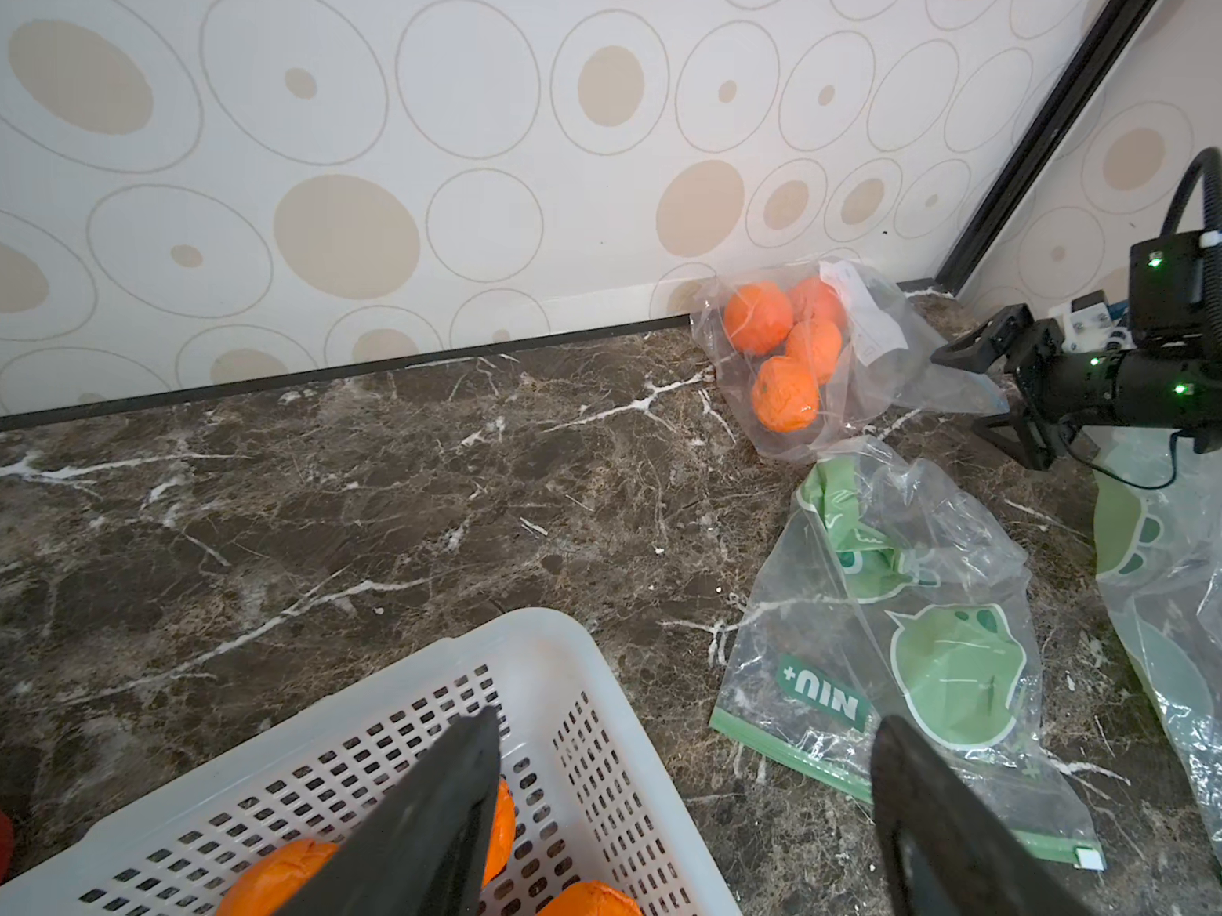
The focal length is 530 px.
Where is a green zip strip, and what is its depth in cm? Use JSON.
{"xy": [806, 765], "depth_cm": 36.2}
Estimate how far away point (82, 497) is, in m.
0.380
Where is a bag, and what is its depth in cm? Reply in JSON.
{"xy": [817, 341], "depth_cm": 53.6}
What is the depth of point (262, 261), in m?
0.426
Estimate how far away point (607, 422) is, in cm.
50.5
